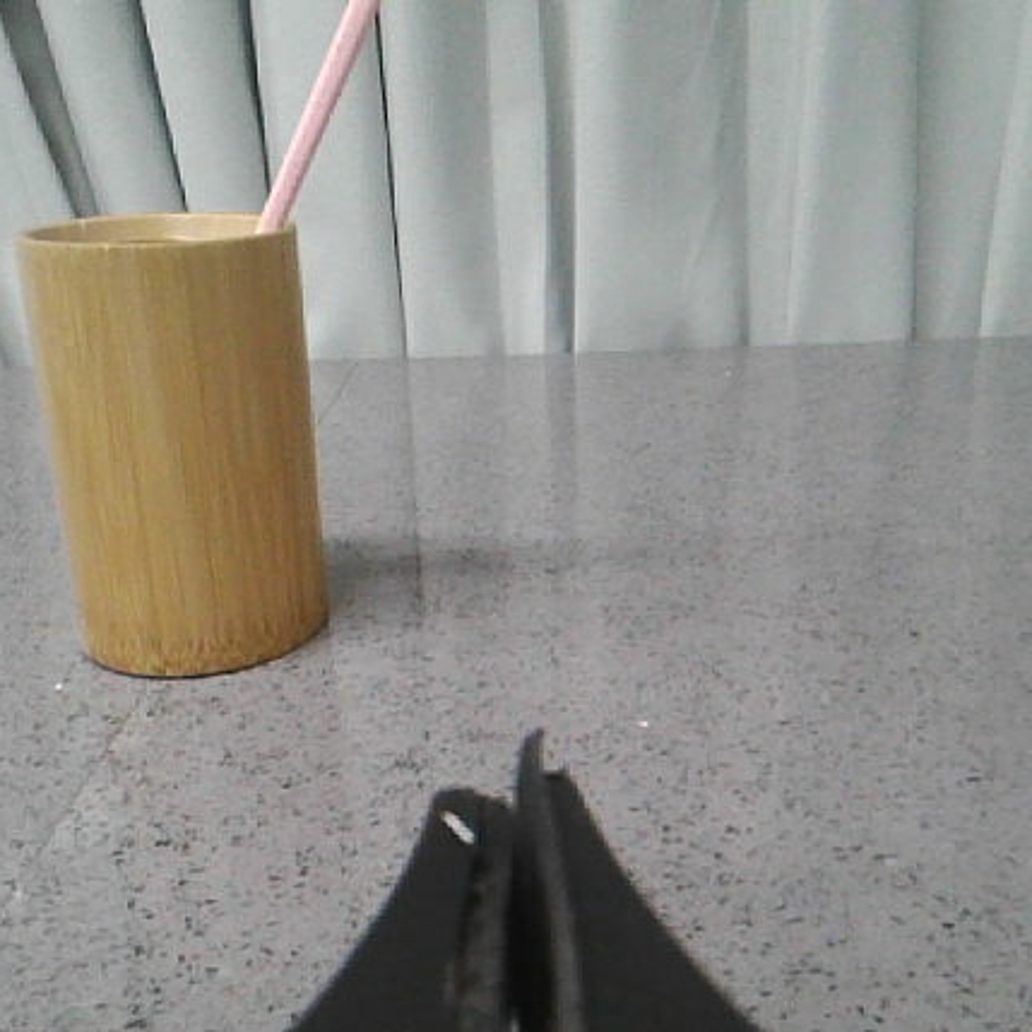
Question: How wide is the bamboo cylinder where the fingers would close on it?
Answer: Approximately 7.7 centimeters.

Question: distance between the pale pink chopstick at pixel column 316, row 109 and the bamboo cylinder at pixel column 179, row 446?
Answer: Approximately 10.4 centimeters.

